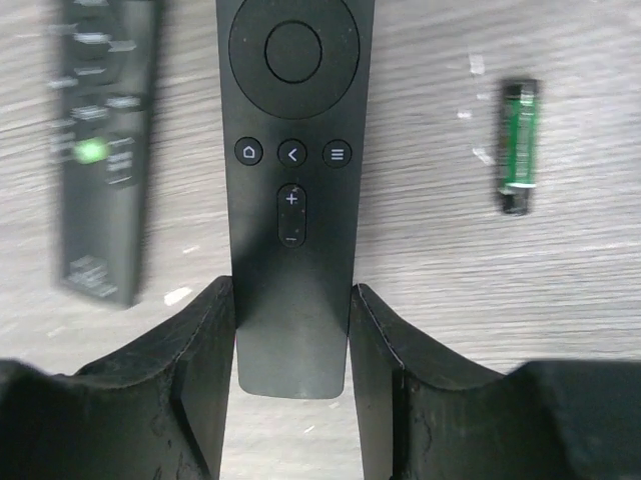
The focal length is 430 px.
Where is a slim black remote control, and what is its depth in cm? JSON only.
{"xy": [104, 29], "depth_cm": 14.0}
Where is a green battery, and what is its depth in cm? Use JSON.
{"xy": [520, 112], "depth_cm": 13.3}
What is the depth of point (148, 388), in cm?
6.4
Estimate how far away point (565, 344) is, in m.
0.171
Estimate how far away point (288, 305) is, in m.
0.137
